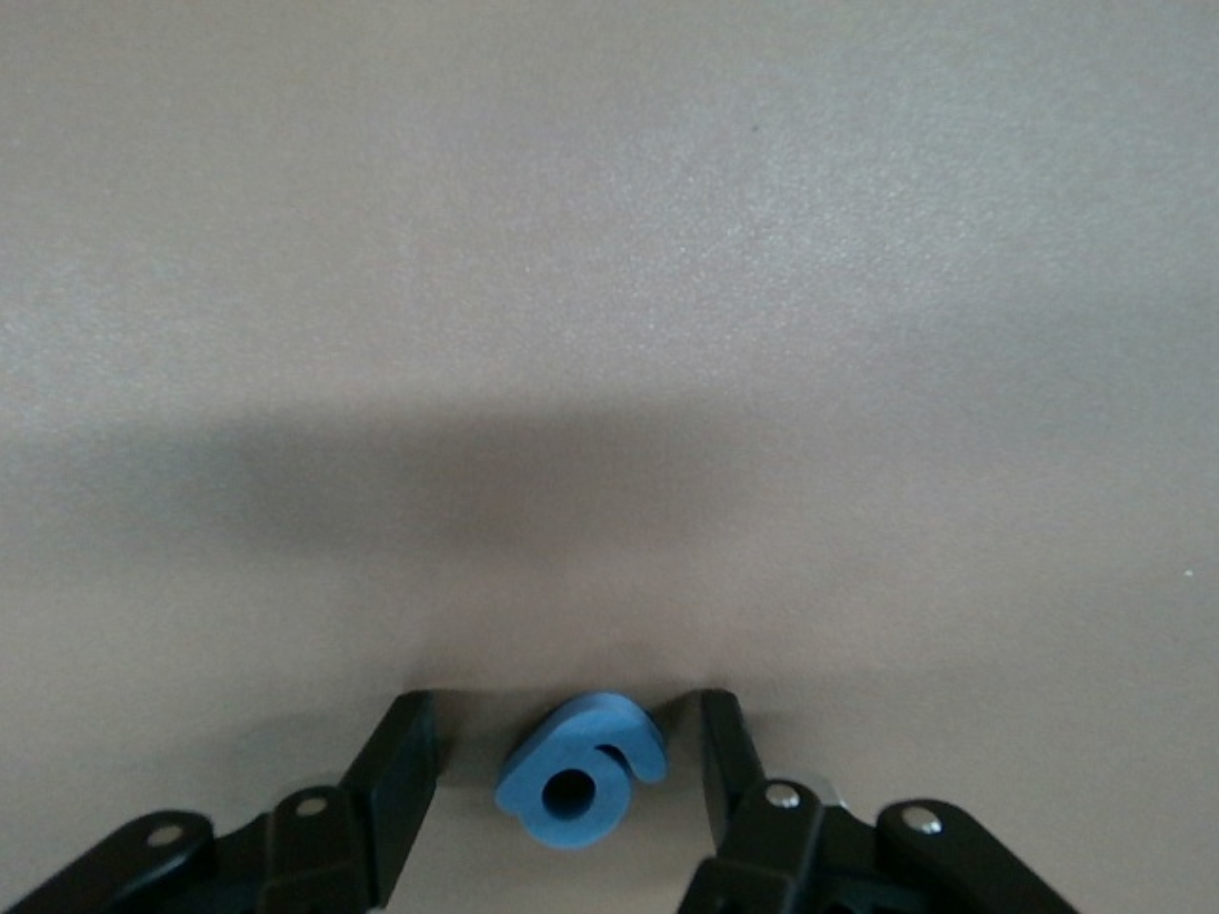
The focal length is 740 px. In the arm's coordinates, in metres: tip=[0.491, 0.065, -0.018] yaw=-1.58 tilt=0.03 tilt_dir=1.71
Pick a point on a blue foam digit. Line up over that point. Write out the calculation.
Blue foam digit: at (599, 741)
Spot straight below the gripper: (565, 728)
Offset right in the image ≈ 0.008 m
Offset up in the image ≈ 0.008 m
Image right, in the arm's axes = (cos(yaw), sin(yaw)) = (cos(-1.58), sin(-1.58)) = (-0.009, -1.000)
Image up, in the arm's axes = (-sin(yaw), cos(yaw)) = (1.000, -0.009)
Move = offset right · image right + offset up · image up = 0.008 · (-0.009, -1.000) + 0.008 · (1.000, -0.009) = (0.008, -0.008) m
Goal = tip + move = (0.491, 0.065) + (0.008, -0.008) = (0.499, 0.057) m
Distance to move = √(0.008² + (-0.008)²) = 0.011 m
Lined up before moving (within 0.02 m)? 0.011 < 0.02, so yes
